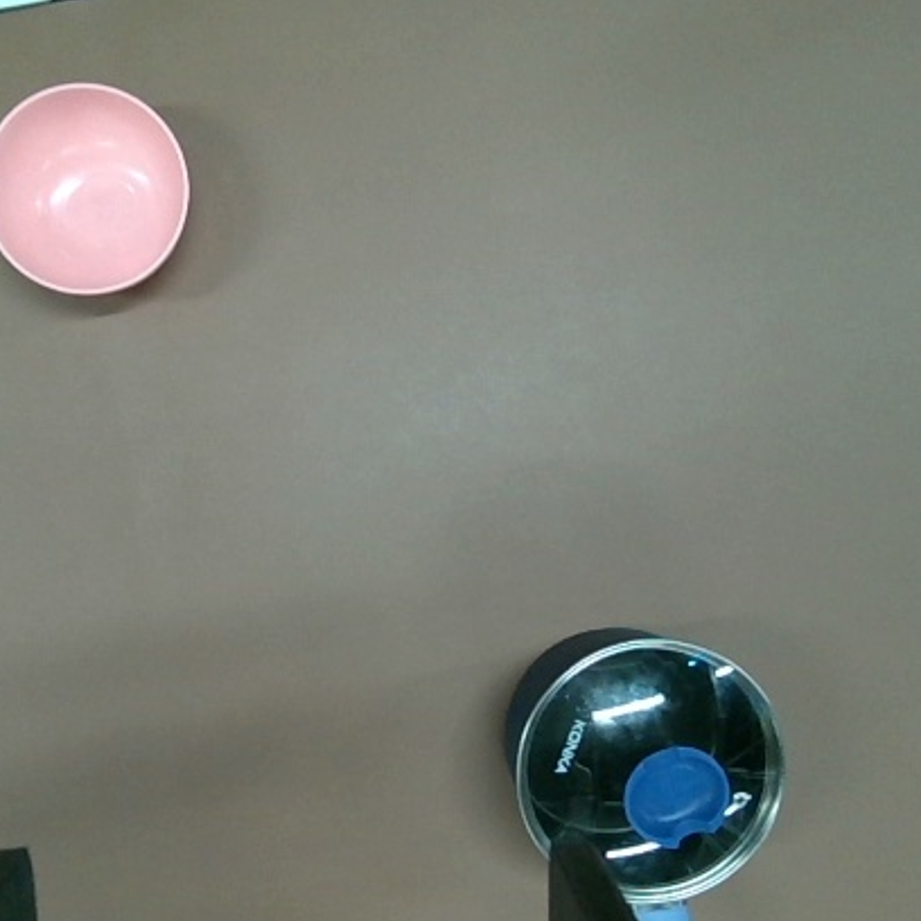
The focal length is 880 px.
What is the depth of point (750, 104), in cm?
61.0
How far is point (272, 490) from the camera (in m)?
0.626
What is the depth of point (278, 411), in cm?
62.3
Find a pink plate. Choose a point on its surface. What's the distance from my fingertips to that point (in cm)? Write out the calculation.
Where the fingertips would meet: at (293, 861), depth ~ 16.4 cm
Pink plate: at (82, 172), depth ~ 60.1 cm
Ahead = object depth - fingertip depth = 60.1 - 16.4 = 43.7 cm
Right of the fingertips ~ -17.5 cm
Down from the fingertips ~ -31.6 cm
Total distance = sqrt(ahead**2 + right**2 + down**2) = sqrt(43.7**2 + (-17.5)**2 + (-31.6)**2) = 56.7 cm
